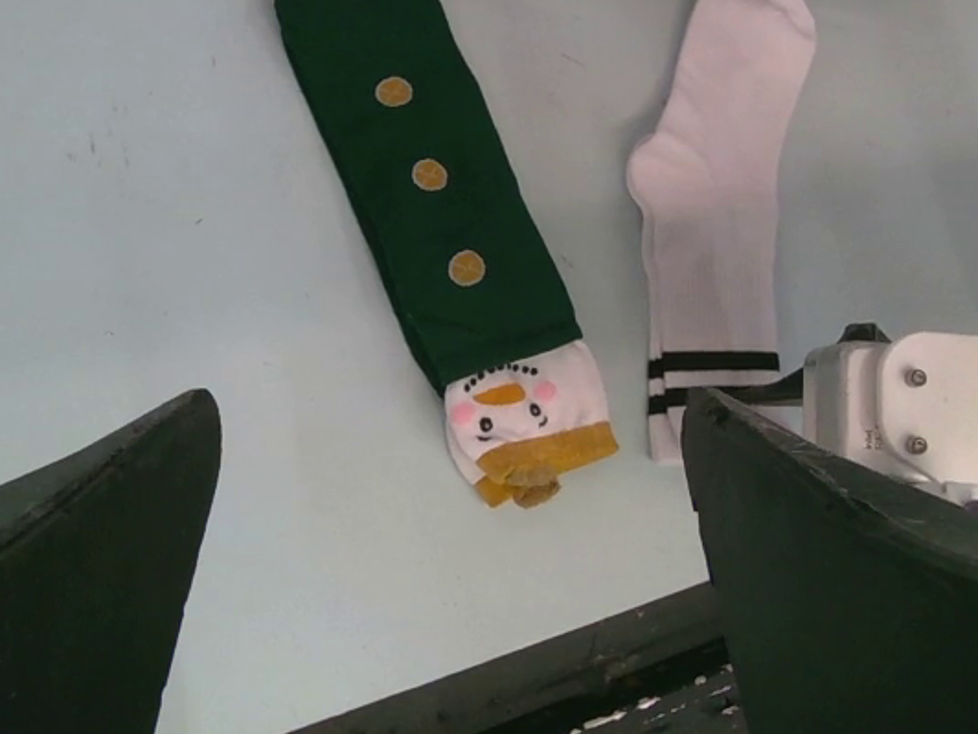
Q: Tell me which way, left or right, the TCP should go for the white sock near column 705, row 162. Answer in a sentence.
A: To bring the tool in line with the white sock near column 705, row 162, nudge it right.
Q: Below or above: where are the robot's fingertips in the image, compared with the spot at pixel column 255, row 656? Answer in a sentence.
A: In the image, the robot's fingertips are above the spot at pixel column 255, row 656.
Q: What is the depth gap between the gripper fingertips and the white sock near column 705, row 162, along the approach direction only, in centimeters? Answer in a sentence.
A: Moving straight along its axis, the tool tip reaches the level of the white sock near column 705, row 162 after 25.0 cm.
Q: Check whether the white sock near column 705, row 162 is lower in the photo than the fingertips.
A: No.
